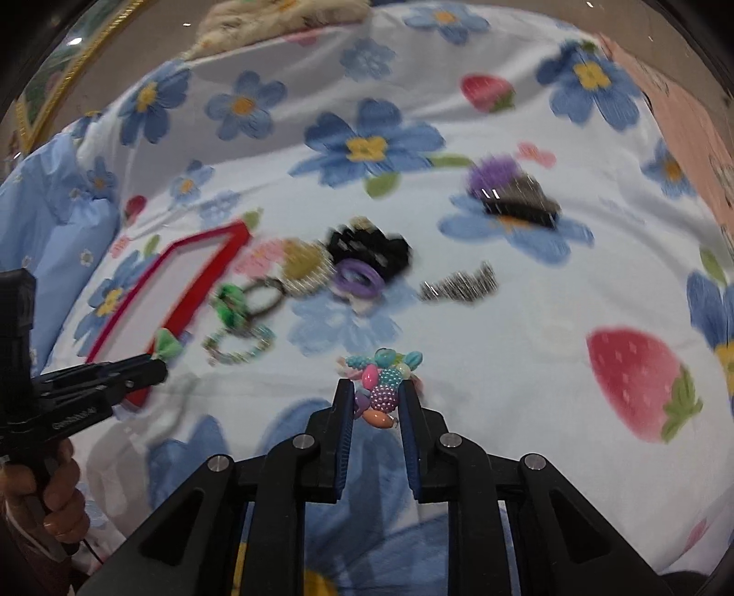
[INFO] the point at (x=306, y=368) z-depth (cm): 21
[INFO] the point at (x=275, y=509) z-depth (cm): 5
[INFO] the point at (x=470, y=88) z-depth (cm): 41
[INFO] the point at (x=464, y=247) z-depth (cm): 26
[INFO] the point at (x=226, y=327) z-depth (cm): 26
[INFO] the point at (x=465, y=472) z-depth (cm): 6
